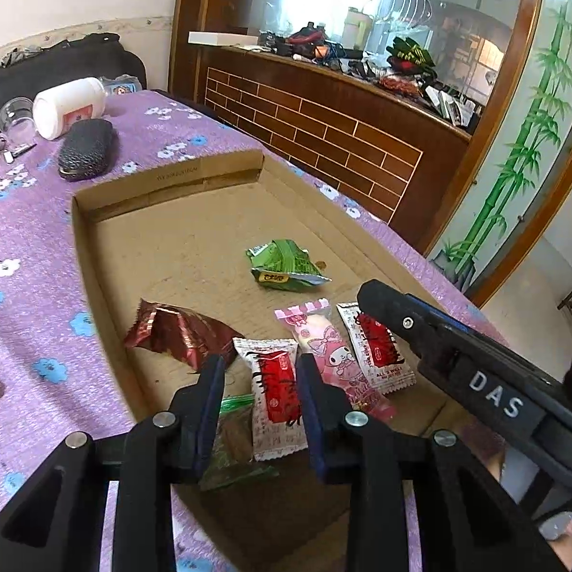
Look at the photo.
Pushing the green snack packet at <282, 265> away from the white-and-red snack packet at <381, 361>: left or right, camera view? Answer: Left
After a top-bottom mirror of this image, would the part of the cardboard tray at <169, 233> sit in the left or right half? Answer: Left
